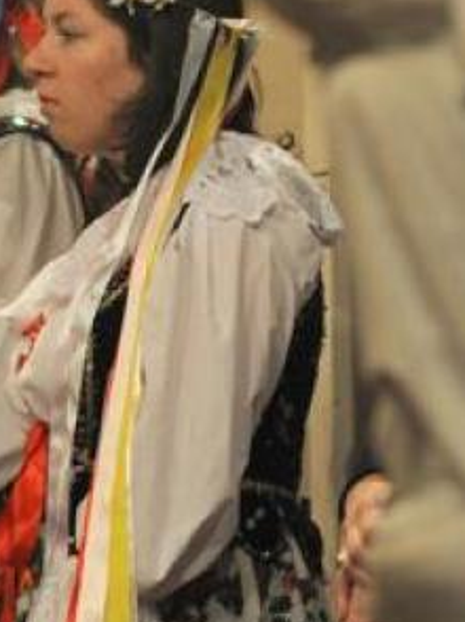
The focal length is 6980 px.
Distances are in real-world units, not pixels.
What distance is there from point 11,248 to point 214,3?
79 centimetres

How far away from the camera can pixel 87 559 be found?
7.49 m

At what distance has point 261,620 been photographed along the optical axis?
7.61 metres

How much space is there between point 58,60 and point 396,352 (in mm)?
4290

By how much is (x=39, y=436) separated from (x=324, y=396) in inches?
105

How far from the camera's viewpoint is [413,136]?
3886 mm

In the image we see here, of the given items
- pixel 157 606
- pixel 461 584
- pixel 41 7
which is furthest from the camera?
pixel 41 7

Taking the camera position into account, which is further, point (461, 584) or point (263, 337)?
point (263, 337)

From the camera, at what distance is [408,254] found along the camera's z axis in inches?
153

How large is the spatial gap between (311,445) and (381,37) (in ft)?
23.1

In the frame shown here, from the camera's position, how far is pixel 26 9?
30.4 ft

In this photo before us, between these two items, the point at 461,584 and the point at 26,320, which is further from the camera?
the point at 26,320

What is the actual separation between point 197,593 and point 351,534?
62 cm

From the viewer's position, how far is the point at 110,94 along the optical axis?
810cm

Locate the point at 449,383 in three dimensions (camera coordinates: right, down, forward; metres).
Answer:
(0.12, 0.04, 3.88)

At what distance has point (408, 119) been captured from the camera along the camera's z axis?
3.88 meters

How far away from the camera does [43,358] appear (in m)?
7.91

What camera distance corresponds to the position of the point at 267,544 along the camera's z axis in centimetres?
767

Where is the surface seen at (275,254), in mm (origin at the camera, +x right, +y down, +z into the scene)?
(47, -61, 7624)

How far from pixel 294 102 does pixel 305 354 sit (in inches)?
150

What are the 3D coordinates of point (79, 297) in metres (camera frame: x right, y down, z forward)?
(-0.17, -0.02, 7.88)

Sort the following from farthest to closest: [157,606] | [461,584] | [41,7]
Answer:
[41,7]
[157,606]
[461,584]

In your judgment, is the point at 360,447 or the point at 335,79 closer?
the point at 335,79
